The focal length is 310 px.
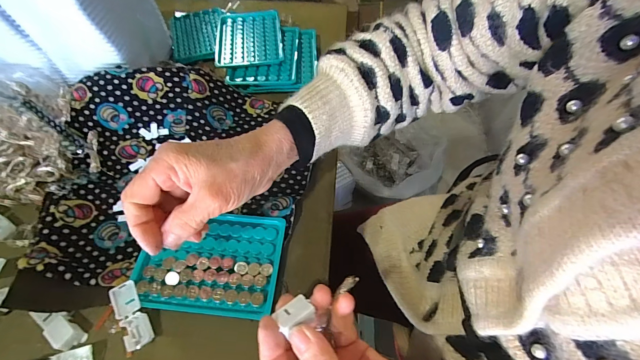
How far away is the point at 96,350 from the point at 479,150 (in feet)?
4.297

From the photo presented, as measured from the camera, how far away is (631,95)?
145mm

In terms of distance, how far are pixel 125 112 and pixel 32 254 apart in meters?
0.167

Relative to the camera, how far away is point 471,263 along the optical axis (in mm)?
231

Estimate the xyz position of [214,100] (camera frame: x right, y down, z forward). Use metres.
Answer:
(-0.131, -0.098, 0.384)

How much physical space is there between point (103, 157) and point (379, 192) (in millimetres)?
787

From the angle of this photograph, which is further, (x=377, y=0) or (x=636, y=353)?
(x=377, y=0)

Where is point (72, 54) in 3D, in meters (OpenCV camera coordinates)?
(-0.287, -0.146, 0.358)

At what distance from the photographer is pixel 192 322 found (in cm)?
27.4

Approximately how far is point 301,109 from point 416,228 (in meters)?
0.256

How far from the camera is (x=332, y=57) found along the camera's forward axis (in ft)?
0.953

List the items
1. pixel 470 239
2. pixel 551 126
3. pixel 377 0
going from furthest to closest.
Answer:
pixel 377 0 → pixel 470 239 → pixel 551 126

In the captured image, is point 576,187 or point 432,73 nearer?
point 576,187

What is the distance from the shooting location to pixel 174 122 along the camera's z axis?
0.365 m

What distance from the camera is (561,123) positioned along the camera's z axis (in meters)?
0.194

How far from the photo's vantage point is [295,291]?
28.5cm

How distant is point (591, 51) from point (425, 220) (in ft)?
0.939

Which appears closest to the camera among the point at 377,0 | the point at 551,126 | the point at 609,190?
the point at 609,190

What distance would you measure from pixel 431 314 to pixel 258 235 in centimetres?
18.4

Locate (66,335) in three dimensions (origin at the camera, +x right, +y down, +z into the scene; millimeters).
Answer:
(-211, 129, 256)

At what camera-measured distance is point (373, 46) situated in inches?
11.59

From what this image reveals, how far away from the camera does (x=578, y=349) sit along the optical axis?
15.5cm
